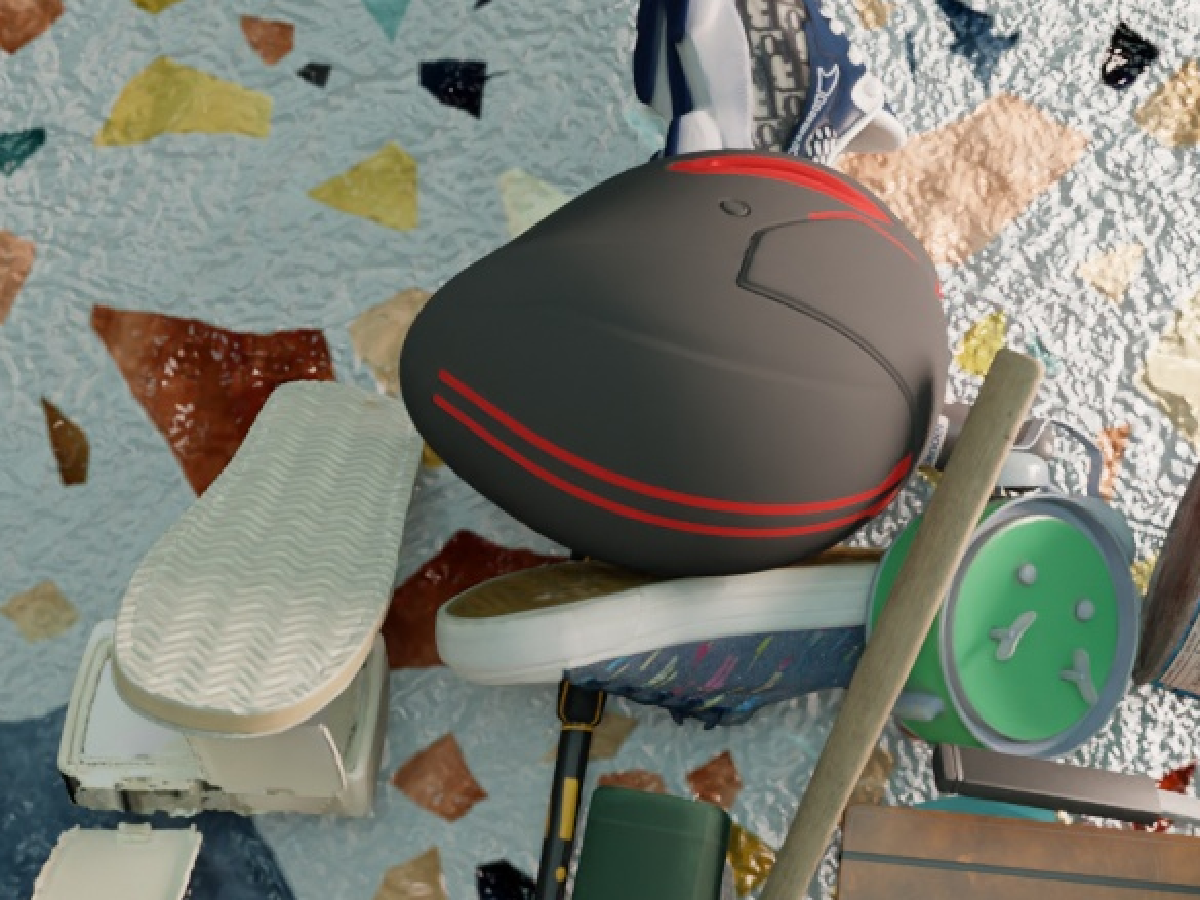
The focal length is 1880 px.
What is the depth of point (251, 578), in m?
0.82
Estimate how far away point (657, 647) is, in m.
0.83
